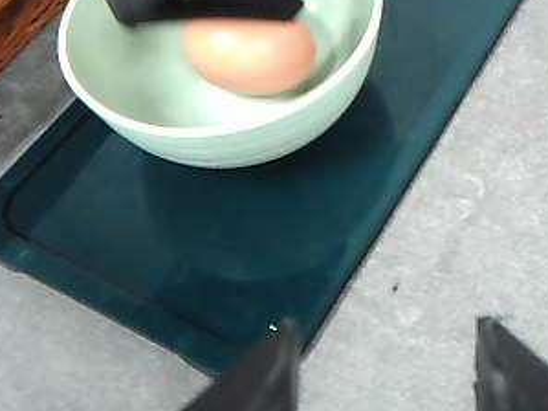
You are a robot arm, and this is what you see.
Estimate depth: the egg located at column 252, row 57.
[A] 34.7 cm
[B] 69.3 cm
A
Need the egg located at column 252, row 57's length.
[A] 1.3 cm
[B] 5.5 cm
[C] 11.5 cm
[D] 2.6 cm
B
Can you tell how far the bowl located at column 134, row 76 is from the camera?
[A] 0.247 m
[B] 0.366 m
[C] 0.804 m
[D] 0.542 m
B
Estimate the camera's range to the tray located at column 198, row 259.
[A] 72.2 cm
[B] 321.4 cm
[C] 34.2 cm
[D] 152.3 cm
C
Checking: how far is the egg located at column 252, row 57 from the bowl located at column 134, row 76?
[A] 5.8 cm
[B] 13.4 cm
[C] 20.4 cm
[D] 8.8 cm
A
